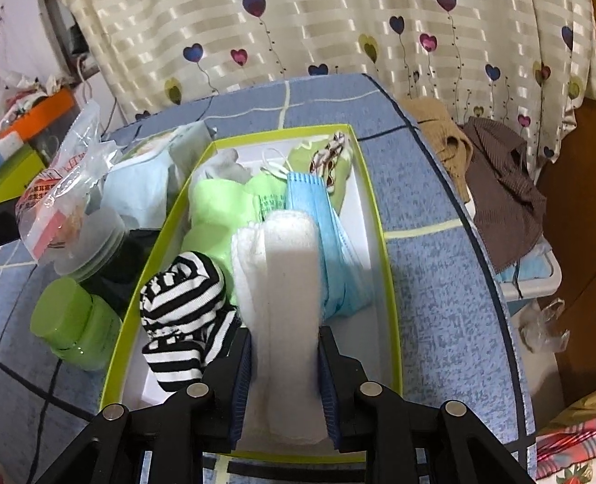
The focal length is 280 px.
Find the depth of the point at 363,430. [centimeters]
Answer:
That's 6.2 centimeters.
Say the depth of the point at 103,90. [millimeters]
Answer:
622 millimeters from the camera.
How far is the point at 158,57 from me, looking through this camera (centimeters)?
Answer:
Estimated at 51.3 centimeters.
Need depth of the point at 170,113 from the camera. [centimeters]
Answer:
54.9 centimeters or so.
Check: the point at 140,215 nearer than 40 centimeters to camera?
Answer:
yes
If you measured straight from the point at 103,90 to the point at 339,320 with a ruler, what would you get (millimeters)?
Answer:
Close to 928 millimeters.
